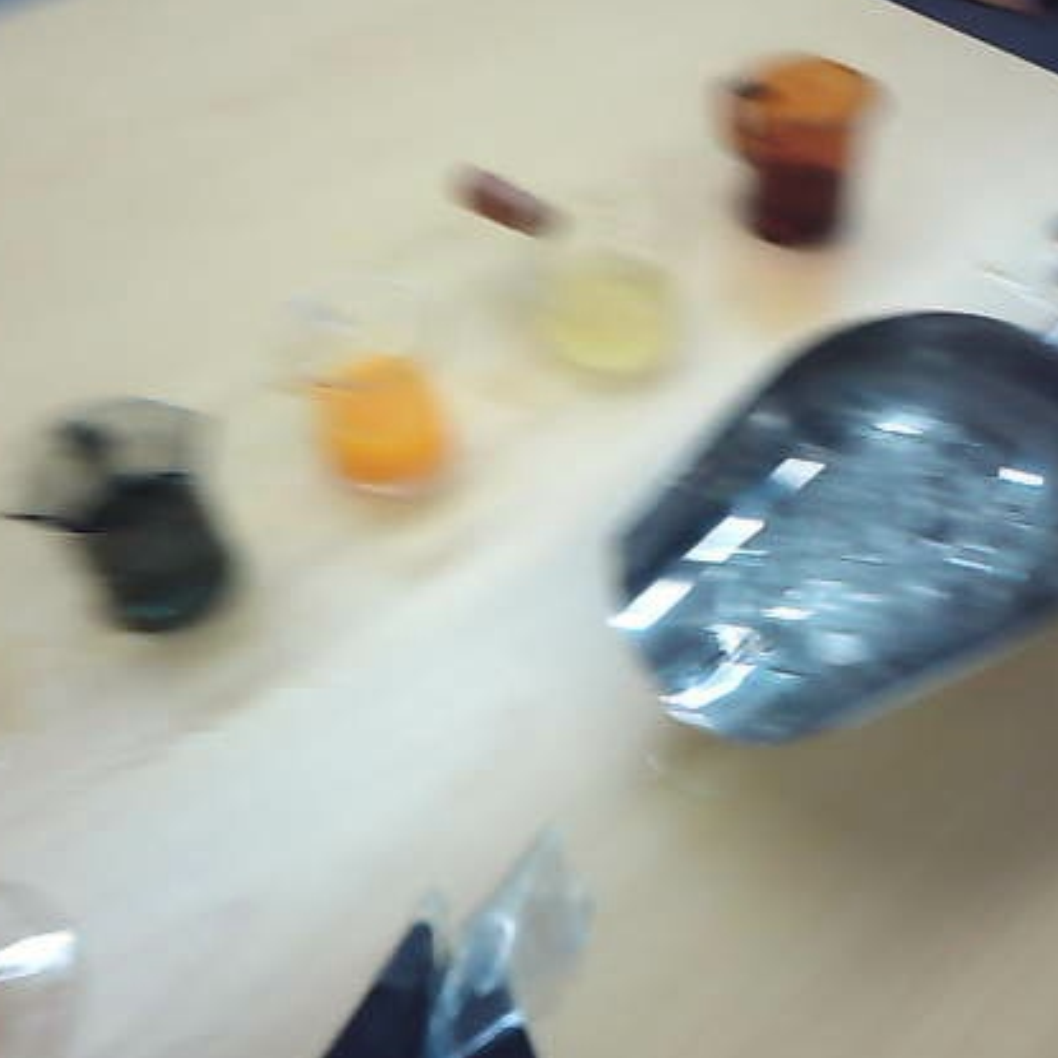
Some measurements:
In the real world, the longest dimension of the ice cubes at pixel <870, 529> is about 5.1 inches.
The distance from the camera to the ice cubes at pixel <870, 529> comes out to 13.4 inches.
